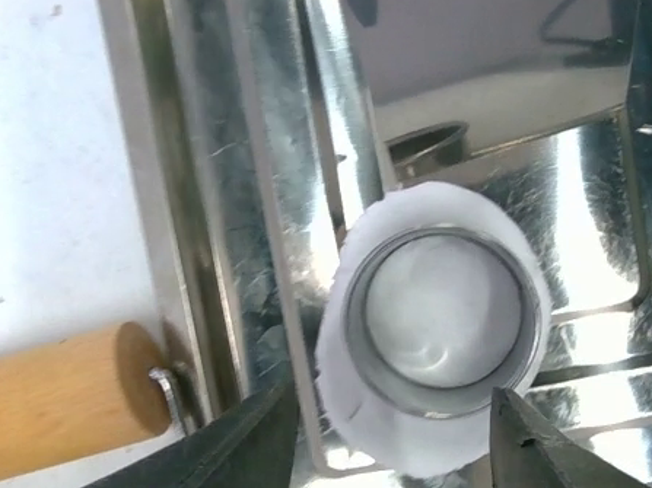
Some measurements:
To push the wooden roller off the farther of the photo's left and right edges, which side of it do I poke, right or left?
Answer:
left
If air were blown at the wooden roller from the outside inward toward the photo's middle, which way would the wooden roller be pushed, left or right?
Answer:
right
